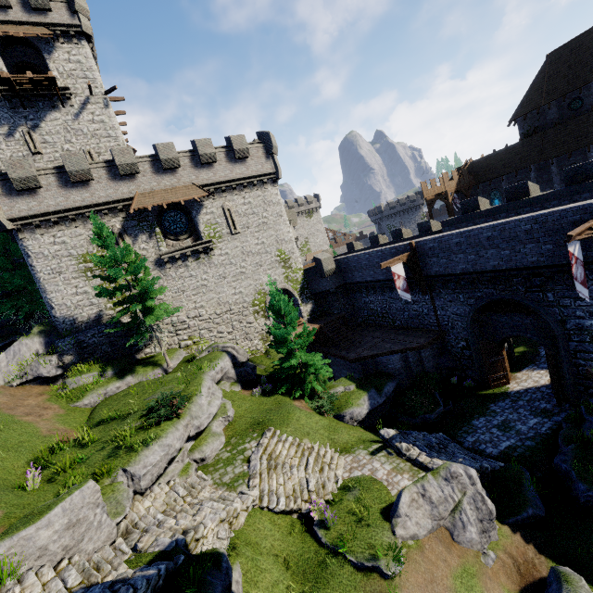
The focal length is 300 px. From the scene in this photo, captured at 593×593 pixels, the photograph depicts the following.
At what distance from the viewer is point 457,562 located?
965 cm

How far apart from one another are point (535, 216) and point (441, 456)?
12412mm

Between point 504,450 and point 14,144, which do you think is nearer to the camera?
point 504,450

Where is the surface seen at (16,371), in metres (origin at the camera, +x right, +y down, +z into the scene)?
(-17.56, 4.67, 18.58)

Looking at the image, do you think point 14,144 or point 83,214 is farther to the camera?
point 14,144

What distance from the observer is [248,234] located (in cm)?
2638

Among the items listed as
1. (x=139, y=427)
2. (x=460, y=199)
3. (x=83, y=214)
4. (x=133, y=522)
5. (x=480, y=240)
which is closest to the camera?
(x=133, y=522)

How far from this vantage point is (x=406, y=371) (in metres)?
21.6

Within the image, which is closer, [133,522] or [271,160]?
[133,522]

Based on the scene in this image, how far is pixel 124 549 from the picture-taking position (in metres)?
8.34

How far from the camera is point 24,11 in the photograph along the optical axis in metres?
23.3

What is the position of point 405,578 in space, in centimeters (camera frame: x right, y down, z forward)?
(330, 856, 900)

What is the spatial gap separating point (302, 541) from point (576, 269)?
14.7 metres

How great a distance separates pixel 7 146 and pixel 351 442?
107 ft

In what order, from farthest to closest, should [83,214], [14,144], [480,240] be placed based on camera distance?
[14,144]
[83,214]
[480,240]

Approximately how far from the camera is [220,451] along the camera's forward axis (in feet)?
47.4

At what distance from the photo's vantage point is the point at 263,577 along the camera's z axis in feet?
29.7

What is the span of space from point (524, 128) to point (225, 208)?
37.7 metres

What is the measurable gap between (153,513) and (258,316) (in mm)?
17628

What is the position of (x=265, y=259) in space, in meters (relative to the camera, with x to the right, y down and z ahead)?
(-2.83, -3.34, 27.08)

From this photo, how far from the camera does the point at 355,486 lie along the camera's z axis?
1228 centimetres

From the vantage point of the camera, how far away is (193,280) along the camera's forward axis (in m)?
24.1

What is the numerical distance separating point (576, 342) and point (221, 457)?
1882cm
